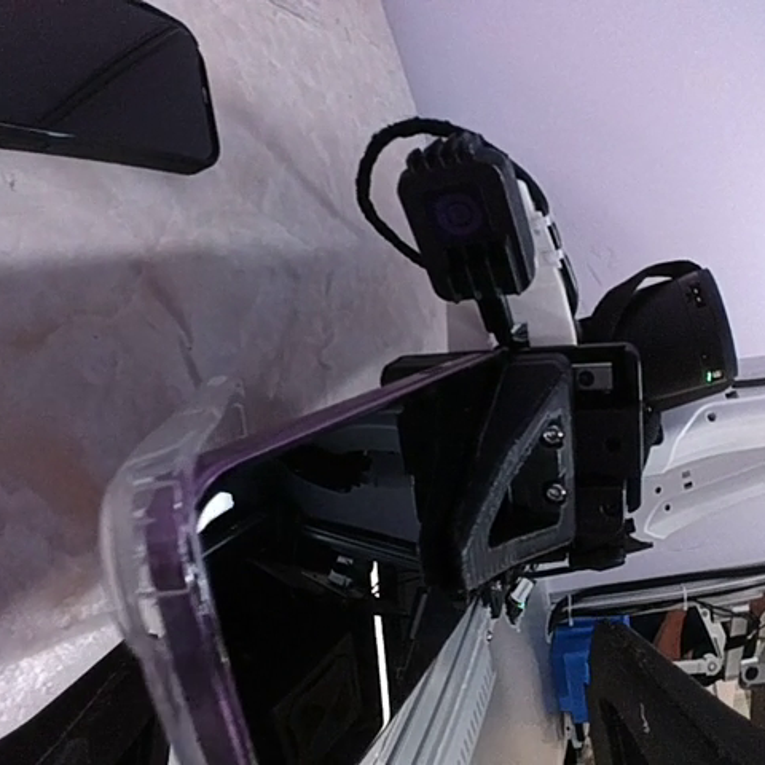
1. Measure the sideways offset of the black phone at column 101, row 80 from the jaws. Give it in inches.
Roughly 3.7 in to the left.
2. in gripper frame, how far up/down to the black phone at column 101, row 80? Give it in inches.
It's 4.4 in up in the gripper's frame.
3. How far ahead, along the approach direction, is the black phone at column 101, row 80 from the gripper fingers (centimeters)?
Roughly 12.6 cm ahead of the tips.
